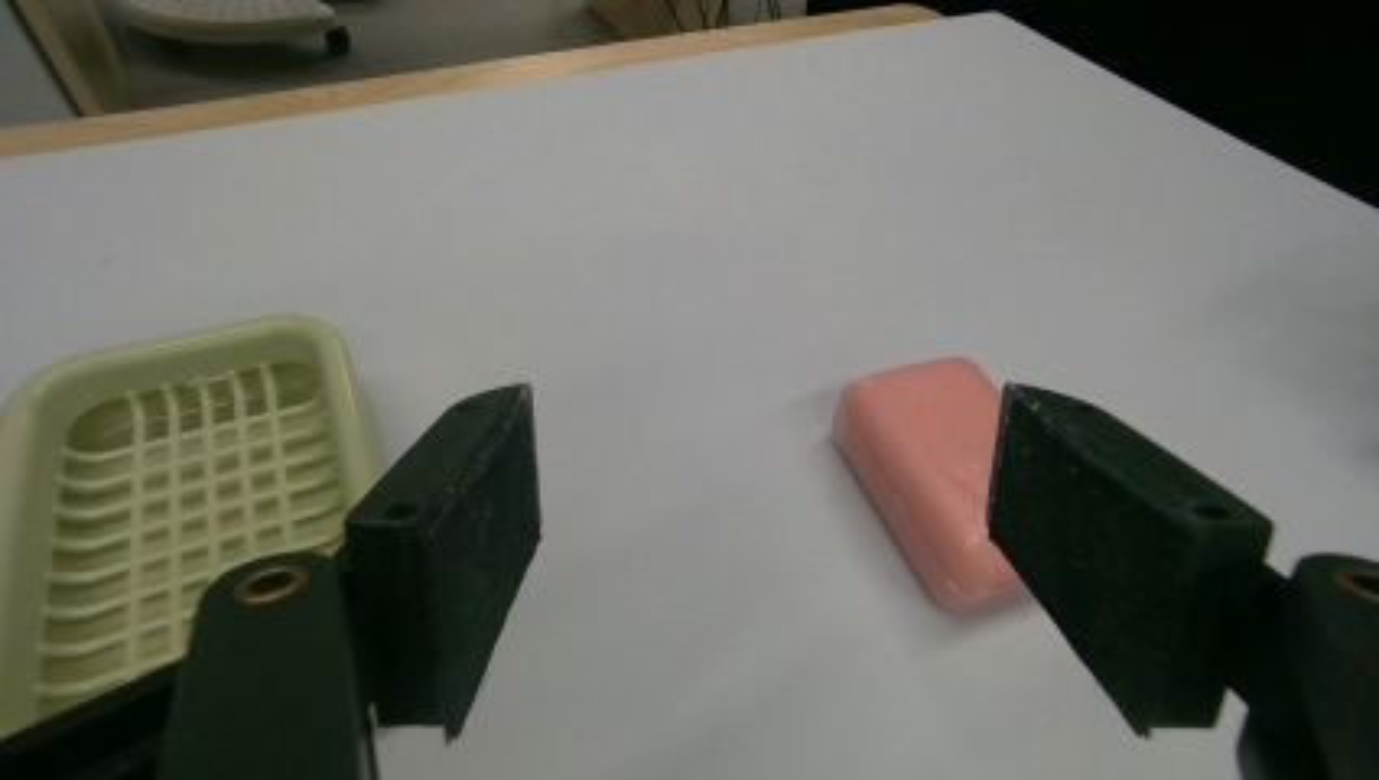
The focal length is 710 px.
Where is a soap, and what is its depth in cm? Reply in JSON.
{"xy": [935, 472], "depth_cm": 20.8}
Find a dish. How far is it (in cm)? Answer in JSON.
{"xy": [167, 489], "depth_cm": 19.2}
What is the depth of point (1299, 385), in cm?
29.3
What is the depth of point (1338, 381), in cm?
29.7
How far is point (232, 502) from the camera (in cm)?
19.1
